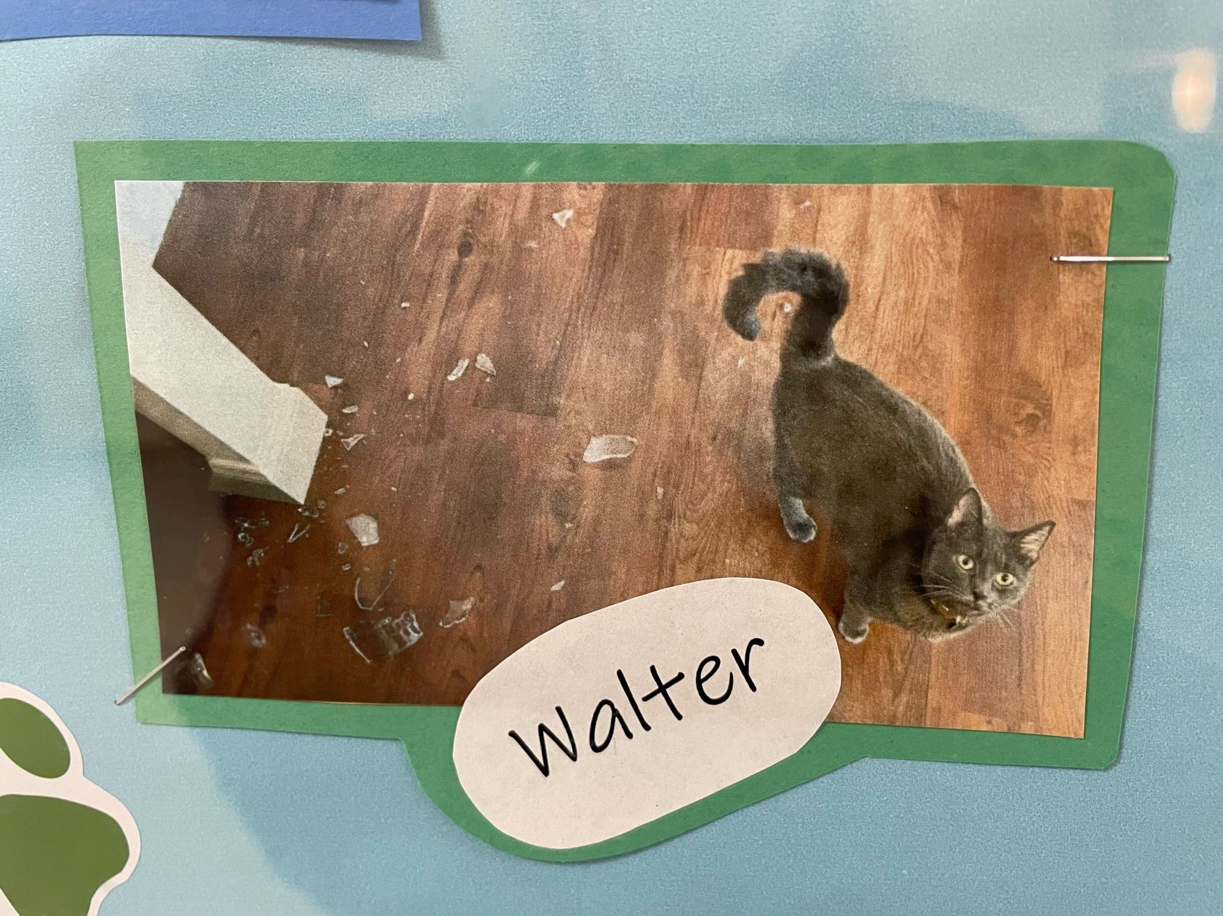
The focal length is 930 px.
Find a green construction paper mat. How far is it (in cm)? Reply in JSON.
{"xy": [670, 163], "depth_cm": 10.0}
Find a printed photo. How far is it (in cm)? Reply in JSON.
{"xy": [621, 431], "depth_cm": 10.3}
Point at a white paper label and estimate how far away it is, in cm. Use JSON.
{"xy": [644, 710], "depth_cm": 10.6}
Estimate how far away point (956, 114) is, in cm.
9.8
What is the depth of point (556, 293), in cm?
10.3
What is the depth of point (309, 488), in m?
0.106
